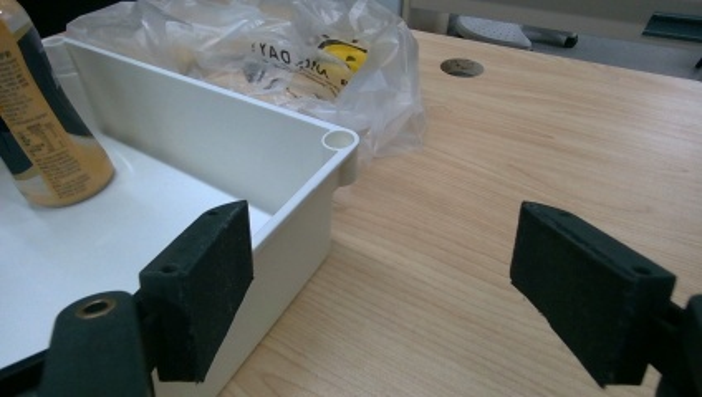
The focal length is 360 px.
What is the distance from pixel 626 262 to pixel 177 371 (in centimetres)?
8.6

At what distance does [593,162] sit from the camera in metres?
0.291

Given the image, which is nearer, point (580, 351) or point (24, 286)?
point (580, 351)

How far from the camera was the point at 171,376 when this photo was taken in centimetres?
6.7

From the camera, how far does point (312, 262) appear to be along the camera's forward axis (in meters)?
0.205

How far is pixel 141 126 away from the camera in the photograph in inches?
11.32

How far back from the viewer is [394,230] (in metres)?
0.245

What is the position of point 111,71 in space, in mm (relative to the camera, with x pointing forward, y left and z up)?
(270, 180, 95)

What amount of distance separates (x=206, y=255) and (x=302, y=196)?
0.275 ft

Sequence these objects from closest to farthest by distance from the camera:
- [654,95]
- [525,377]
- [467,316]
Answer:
1. [525,377]
2. [467,316]
3. [654,95]

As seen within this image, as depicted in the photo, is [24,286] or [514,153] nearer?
[24,286]

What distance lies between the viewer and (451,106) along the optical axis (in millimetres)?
355

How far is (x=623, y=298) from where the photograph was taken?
0.212ft

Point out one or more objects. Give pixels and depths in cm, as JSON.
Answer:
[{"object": "tub", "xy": [293, 243], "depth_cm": 17.3}]

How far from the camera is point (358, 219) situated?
253 mm

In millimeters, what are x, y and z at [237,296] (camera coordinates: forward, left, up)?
(87, 27, -24)

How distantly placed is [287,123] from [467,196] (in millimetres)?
144

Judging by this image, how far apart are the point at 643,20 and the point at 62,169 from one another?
4.868ft
